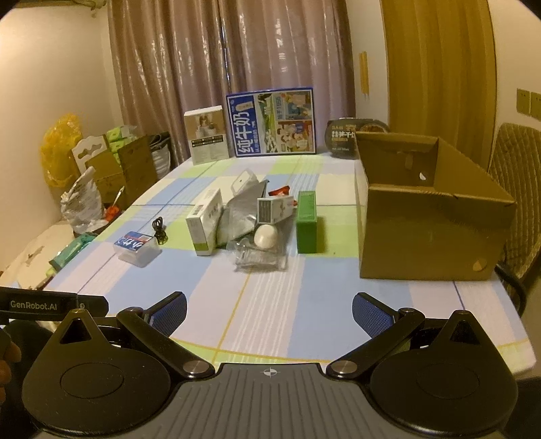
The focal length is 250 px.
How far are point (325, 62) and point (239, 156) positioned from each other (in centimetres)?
105.2

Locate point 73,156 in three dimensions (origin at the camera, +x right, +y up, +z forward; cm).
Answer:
(-122.4, 48.2, 117.8)

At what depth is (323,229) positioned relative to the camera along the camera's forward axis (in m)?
0.440

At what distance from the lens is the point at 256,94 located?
2.333ft

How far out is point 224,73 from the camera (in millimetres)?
1439

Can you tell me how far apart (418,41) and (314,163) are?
62.4 cm

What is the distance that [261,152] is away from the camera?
0.828m

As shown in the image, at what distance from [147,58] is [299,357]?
213.6 cm

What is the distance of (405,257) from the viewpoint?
28.5cm

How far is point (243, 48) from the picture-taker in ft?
4.432

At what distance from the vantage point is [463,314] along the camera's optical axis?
0.228 feet

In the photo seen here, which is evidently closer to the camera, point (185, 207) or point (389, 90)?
point (185, 207)

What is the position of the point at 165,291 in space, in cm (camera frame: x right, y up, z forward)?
(-15.0, -8.4, 33.8)

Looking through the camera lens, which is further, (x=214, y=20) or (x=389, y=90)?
(x=214, y=20)

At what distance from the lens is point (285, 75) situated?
1.440 m

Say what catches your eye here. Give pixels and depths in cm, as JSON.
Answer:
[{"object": "desk", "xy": [270, 304], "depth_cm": 30.4}, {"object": "open cardboard box", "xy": [426, 232], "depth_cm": 25.9}, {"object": "boxes", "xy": [306, 221], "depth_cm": 35.7}]

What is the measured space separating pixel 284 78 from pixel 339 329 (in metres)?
1.653

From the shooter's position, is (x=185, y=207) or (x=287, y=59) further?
(x=287, y=59)
